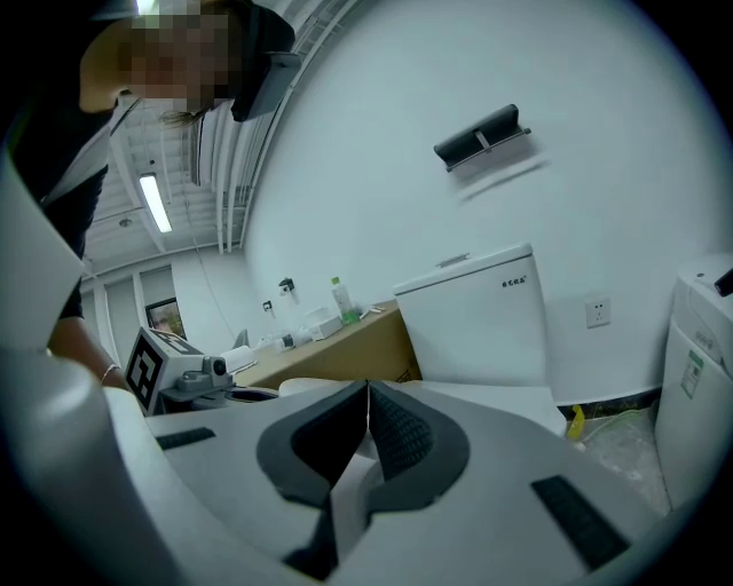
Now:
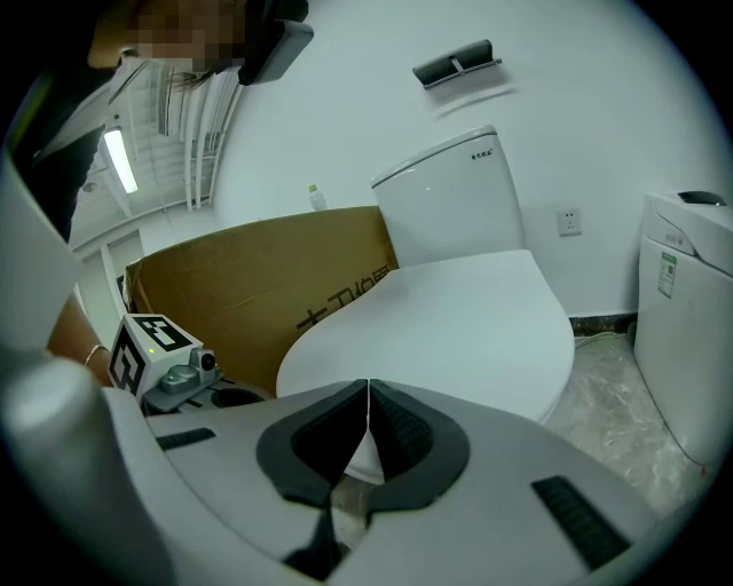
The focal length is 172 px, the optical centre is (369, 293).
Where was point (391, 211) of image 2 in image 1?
[414, 322]
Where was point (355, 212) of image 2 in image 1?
[379, 325]
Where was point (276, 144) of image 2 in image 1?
[301, 212]
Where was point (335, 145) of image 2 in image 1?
[357, 224]
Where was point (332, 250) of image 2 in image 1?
[356, 375]
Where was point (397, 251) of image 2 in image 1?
[420, 361]
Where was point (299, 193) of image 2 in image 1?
[324, 264]
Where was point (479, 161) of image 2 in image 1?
[510, 289]
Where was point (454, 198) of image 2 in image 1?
[481, 324]
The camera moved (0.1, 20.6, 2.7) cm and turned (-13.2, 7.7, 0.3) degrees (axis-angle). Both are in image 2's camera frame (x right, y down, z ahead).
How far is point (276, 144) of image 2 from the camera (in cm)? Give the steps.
In image 1: (301, 212)
Lens distortion: too large to triangulate
Depth by eye ≈ 93.6 cm
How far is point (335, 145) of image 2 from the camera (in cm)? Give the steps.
In image 1: (357, 224)
Lens distortion: too large to triangulate
Depth by eye ≈ 71.4 cm
